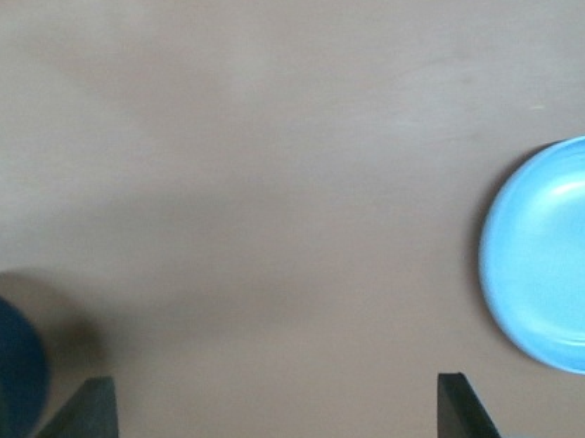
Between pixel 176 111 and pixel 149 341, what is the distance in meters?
0.193

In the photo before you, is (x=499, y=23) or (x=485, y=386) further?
(x=485, y=386)

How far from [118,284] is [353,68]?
0.264 metres

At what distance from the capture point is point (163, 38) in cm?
43.7

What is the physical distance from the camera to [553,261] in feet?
1.455

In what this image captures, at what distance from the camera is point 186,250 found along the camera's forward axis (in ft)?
1.497

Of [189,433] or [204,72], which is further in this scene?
[189,433]

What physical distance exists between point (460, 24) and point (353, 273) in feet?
0.735

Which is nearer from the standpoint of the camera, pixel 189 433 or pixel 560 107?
pixel 560 107

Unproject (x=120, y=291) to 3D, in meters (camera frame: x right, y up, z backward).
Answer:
(-0.142, -0.059, -0.460)

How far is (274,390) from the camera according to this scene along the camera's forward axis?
1.535 ft

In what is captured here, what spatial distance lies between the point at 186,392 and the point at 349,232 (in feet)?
0.630

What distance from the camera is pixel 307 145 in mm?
446

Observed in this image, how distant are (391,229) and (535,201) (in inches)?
4.70

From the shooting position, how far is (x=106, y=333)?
464mm

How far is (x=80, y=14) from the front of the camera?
1.428 ft

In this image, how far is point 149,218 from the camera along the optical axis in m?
0.454

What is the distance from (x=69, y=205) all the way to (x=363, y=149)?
9.69 inches

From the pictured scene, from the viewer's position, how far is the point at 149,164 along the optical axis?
44.9 centimetres

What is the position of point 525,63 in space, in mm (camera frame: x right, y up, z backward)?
(193, 129, -436)

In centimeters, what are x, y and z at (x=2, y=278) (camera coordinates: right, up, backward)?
(-24.0, -4.9, -46.0)
